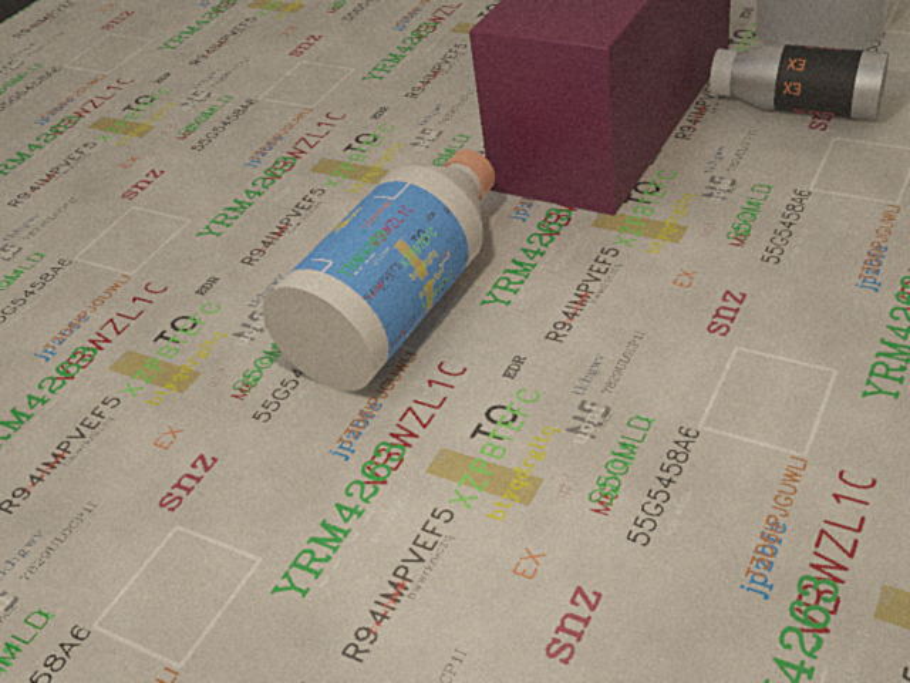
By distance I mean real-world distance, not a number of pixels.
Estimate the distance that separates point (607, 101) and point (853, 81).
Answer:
181 millimetres
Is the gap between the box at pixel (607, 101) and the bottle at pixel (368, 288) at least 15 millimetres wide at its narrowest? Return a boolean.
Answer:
true
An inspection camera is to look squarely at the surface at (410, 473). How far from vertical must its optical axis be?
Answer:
0°
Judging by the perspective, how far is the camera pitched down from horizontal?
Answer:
42°
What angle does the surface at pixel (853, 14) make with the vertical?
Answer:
0°
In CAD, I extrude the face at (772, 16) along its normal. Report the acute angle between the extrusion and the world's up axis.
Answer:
90°
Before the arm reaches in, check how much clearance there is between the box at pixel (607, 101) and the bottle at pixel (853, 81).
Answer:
11 millimetres
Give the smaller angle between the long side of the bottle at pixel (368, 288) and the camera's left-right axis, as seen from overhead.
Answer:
60°
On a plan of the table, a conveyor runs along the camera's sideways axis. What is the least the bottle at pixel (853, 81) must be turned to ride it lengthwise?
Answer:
24°
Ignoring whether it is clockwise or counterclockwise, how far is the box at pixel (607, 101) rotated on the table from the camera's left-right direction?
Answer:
61°
